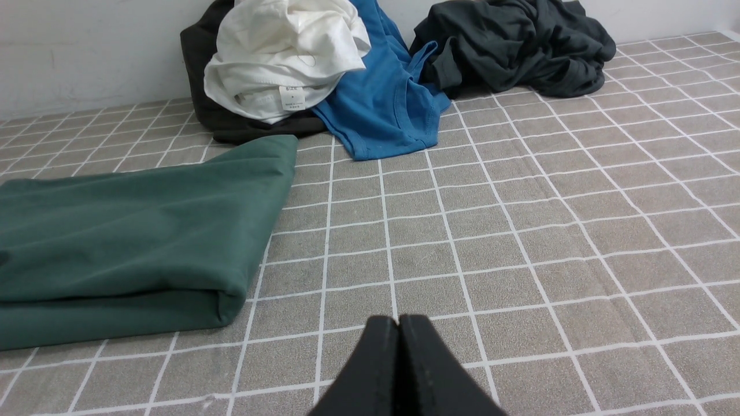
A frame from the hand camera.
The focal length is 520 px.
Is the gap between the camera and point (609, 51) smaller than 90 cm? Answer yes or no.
Yes.
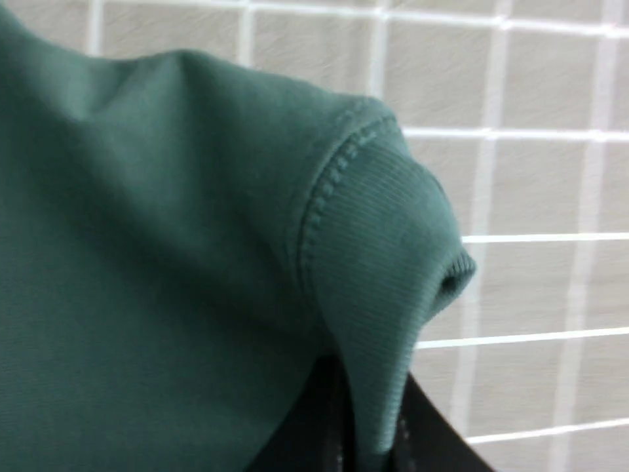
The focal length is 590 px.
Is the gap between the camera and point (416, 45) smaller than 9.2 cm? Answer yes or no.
No.
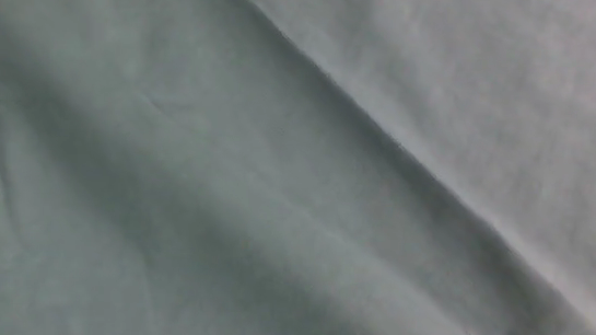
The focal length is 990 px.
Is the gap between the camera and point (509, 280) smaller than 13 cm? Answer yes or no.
No.
